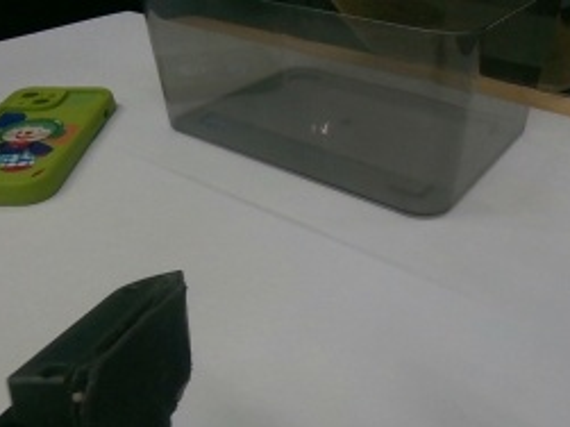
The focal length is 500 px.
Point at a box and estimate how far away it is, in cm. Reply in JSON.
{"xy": [323, 85], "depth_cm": 26.1}
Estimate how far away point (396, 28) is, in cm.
22.2
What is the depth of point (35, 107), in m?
0.360
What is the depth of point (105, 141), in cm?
34.6
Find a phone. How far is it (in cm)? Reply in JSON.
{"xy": [5, 164], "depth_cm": 29.7}
